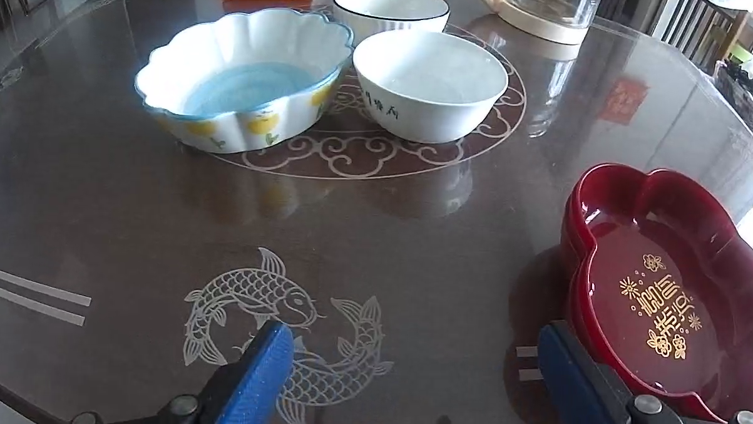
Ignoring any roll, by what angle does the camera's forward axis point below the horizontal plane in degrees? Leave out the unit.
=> 51
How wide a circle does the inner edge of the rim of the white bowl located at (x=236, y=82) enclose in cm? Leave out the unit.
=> 16.3
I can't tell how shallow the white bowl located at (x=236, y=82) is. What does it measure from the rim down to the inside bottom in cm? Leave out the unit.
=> 4.4
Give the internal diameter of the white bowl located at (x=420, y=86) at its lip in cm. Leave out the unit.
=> 10.4
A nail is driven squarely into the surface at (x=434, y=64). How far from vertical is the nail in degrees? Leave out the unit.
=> 49
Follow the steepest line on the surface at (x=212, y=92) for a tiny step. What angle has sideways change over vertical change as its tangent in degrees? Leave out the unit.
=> 86
